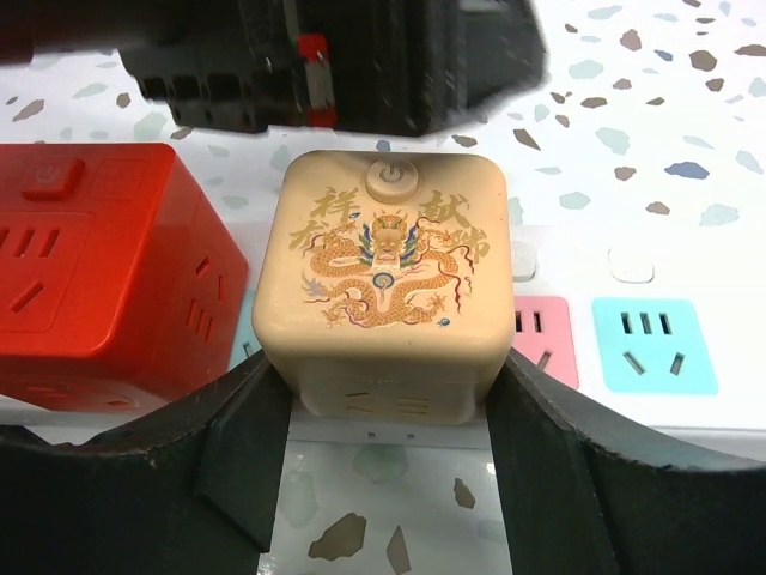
the white power strip is the destination; in depth from the camera, the beige plug goes farther
If the robot picked up the pink socket located at (543, 337), it would carry it to the beige plug by moving it to the left in the frame.
the depth move for the pink socket located at (543, 337) to reach the beige plug, relative to the camera, is closer
